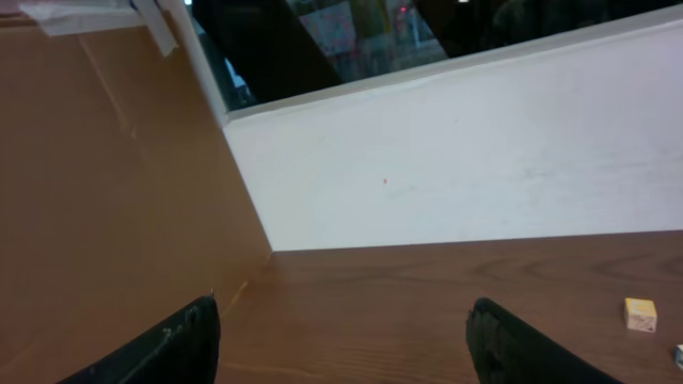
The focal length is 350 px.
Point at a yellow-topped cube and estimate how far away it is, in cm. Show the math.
Location: (641, 313)
Edges: (641, 300), (641, 330)
Apparent span = 330 − 300 = 30 px
Actual span ≈ 4.0 cm
Distance = focal length × actual span / apparent span = 350 × 4.0 / 30 = 46.7 cm
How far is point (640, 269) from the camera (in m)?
0.565
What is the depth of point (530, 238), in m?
0.705
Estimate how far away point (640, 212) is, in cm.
62.5
